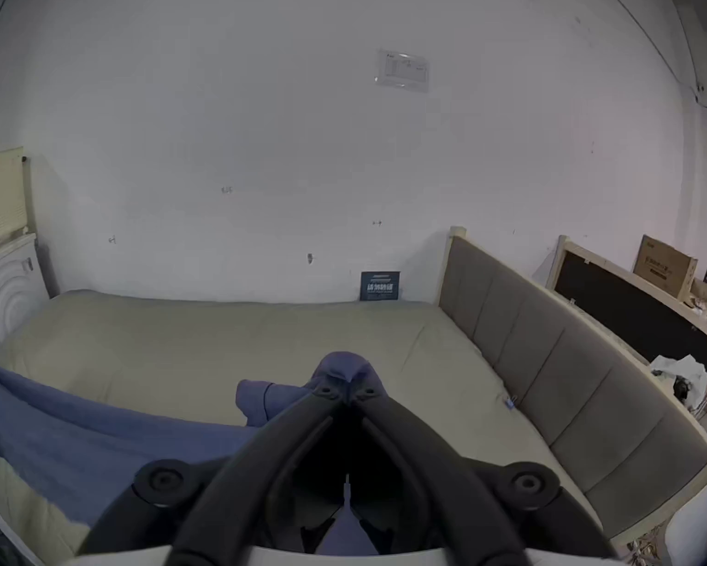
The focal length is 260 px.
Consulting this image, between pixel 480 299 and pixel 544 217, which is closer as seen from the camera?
pixel 480 299

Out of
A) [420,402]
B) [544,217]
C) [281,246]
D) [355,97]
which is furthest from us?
[544,217]

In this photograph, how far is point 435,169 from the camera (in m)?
0.997

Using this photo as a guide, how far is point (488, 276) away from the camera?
796 mm

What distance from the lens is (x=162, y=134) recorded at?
747 millimetres

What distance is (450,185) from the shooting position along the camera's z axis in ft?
3.403

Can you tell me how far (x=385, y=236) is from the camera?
1.094 meters

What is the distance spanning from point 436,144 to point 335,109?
1.439 feet

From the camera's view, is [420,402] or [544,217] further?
[544,217]

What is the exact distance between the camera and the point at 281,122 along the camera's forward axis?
0.827 m

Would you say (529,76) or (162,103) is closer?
(162,103)

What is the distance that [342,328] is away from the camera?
37.53 inches

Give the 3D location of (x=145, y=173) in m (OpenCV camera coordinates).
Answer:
(-0.870, -0.434, 0.798)

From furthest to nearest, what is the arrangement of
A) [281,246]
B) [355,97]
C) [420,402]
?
[281,246] → [355,97] → [420,402]

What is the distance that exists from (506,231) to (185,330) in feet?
4.966

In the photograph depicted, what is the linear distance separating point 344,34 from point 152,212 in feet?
3.505

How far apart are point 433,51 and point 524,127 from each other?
0.583 metres

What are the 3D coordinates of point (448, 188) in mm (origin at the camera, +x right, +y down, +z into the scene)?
(416, -405, 1042)

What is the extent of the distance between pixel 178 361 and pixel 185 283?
0.471m

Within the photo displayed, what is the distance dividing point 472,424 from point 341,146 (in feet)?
3.277

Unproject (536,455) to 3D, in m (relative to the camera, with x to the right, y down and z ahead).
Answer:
(0.426, 0.417, 0.431)

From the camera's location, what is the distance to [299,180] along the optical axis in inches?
36.94

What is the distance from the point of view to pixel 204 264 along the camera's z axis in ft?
3.323
